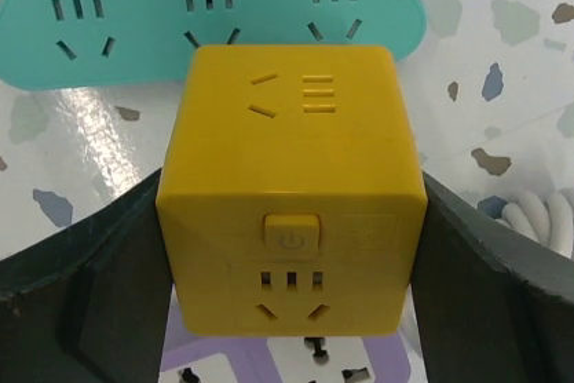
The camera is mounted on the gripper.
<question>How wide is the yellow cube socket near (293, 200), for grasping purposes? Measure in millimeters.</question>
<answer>Edge to edge, the yellow cube socket near (293, 200) spans 55 mm.</answer>
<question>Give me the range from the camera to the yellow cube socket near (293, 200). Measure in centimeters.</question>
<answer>Looking through the camera, the yellow cube socket near (293, 200) is about 11.3 cm away.</answer>
